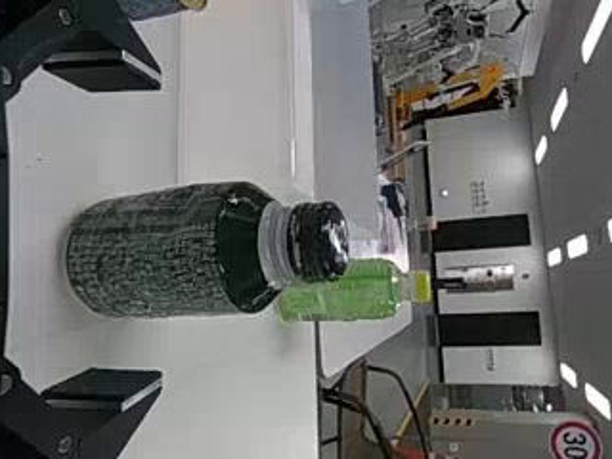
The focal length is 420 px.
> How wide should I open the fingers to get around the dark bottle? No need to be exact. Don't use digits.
six centimetres
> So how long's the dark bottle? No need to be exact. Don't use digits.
thirteen centimetres
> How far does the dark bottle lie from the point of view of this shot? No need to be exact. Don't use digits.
eighteen centimetres
